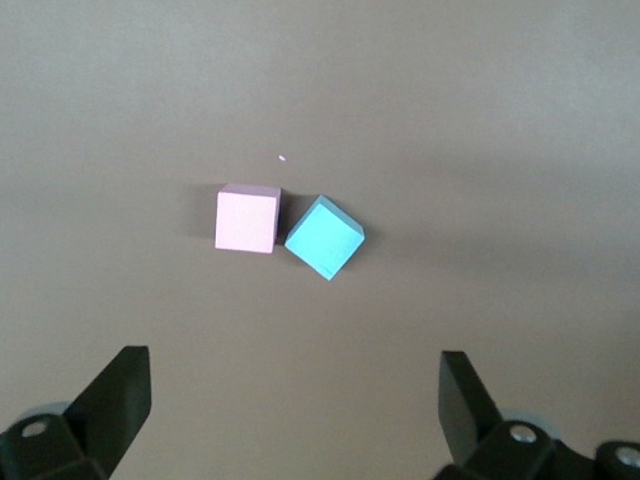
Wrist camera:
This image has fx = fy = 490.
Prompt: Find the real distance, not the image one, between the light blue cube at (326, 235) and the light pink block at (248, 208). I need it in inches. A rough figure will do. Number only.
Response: 3

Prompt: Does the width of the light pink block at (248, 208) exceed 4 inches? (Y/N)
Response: N

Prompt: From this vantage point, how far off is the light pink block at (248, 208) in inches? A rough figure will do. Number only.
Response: 20

